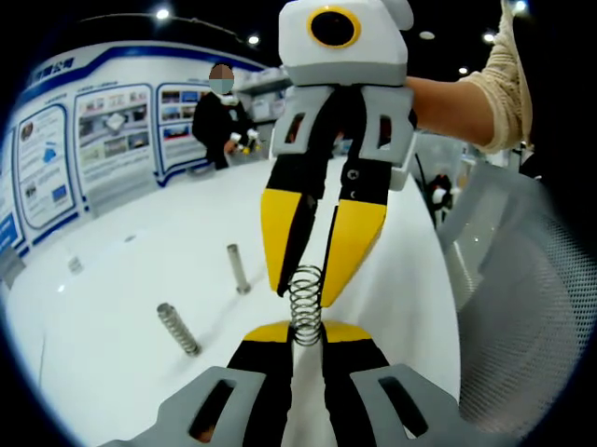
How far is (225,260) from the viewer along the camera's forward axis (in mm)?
263

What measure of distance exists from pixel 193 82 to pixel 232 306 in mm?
2699

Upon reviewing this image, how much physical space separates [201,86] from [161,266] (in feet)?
8.671

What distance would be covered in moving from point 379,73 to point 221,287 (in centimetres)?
25.0

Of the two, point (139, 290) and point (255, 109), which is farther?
point (255, 109)

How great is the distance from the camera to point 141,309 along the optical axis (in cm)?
16.4

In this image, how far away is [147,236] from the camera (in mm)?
347

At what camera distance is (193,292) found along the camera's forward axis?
0.661 ft

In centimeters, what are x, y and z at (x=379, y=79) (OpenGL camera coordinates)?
(4.7, 8.9, -8.7)

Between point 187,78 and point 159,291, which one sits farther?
point 187,78

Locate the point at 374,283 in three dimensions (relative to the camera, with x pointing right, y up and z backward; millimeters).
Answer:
(83, -63, -207)

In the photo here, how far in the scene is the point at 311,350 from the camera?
0.140 m

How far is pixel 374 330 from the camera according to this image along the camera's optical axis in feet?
0.496

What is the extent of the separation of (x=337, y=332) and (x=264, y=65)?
406.7 cm

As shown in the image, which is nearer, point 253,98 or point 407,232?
point 407,232

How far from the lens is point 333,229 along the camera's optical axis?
7.8 centimetres

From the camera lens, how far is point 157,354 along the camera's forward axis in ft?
0.389

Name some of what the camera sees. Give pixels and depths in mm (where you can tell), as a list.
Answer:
- spring [305,302]
- bare pin [240,268]: 191 mm
